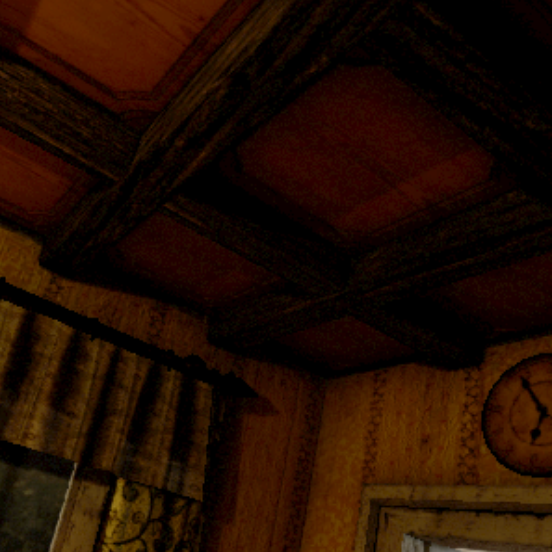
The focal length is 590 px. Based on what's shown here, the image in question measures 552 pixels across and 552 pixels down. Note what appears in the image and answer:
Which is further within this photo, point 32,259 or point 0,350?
point 32,259

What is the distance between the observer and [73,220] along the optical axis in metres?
2.10

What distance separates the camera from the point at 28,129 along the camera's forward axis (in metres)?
1.64

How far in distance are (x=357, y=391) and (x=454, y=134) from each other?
165 cm

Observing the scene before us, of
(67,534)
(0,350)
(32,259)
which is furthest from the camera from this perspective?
(32,259)

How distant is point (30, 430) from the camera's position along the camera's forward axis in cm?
195

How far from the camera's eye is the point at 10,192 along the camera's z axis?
84.4 inches

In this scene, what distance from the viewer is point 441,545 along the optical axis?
2.47m

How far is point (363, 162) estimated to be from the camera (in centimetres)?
176

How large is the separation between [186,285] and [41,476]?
101cm

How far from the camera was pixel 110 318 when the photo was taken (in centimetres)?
250

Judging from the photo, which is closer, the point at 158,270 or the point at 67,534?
the point at 67,534

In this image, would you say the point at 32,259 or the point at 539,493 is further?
the point at 32,259

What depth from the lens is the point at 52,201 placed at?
2157mm

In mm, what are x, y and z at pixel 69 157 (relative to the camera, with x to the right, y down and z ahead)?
(-613, -342, 1723)

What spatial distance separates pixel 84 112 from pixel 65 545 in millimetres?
1569

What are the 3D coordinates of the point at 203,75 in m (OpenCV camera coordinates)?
(-0.19, -0.47, 1.50)

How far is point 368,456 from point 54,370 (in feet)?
4.86

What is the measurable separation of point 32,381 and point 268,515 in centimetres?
134

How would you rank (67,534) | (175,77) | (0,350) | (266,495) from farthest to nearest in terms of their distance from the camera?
(266,495) → (67,534) → (0,350) → (175,77)

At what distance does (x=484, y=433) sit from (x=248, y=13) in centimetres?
174

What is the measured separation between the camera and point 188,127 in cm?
153

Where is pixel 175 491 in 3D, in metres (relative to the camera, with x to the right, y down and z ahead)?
(-0.40, 0.85, 2.21)
